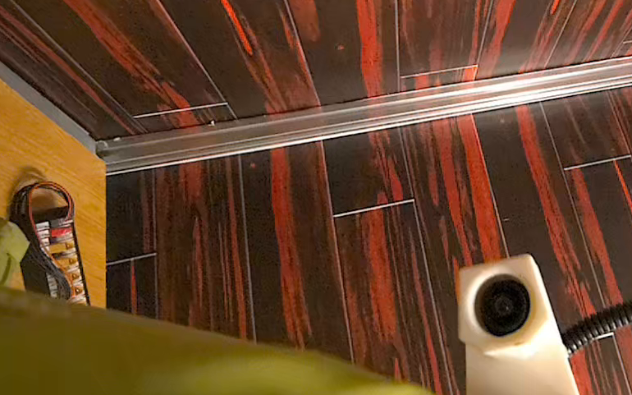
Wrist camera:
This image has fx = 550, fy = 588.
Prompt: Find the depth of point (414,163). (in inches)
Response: 31.1

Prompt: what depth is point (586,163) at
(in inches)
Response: 29.3

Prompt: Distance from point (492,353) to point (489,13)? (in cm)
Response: 50.9

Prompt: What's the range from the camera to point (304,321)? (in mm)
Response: 743

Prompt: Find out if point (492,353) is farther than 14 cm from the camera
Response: yes

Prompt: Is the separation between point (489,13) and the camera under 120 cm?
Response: yes

